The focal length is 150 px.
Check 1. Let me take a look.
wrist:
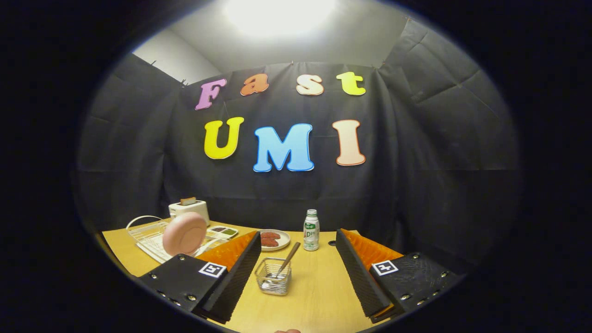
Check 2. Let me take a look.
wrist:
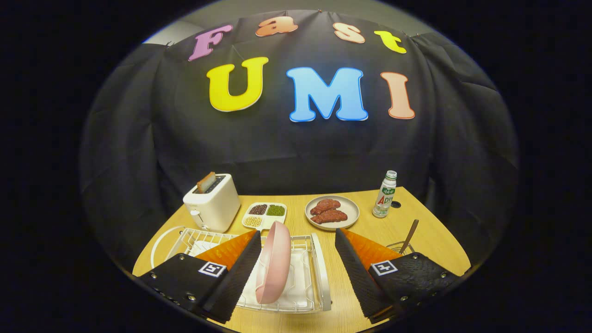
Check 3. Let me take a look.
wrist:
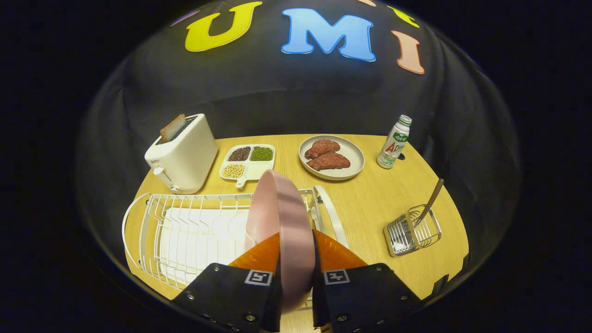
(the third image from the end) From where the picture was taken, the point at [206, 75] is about 1.314 m away.
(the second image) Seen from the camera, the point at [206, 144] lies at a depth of 0.643 m.
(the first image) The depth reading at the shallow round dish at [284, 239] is 0.606 m.
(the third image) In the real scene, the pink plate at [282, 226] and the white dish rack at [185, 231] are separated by 0.321 m, point to point.
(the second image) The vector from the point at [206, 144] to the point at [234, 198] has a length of 0.356 m.
